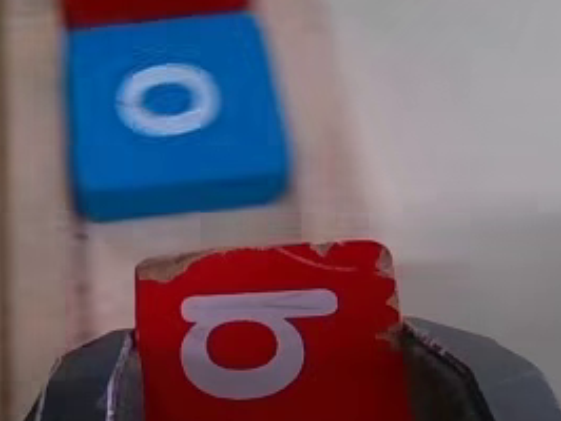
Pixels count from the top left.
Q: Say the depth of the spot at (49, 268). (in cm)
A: 11.4 cm
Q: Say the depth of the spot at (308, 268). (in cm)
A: 10.2 cm
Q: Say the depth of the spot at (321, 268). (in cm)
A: 10.2 cm
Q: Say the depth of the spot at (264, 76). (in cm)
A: 13.1 cm
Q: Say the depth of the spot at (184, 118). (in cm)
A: 12.5 cm
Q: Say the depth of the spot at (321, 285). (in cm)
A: 10.1 cm
